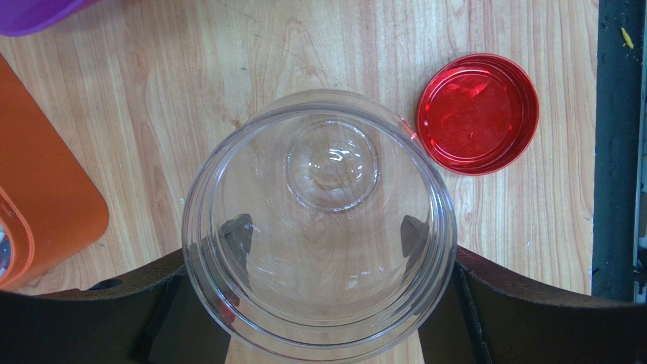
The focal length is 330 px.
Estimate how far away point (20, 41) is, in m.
0.19
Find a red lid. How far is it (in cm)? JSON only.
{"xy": [477, 117], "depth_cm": 18.7}
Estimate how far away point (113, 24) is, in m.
0.19
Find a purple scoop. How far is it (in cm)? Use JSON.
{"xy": [28, 15], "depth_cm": 18.0}
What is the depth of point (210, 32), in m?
0.19
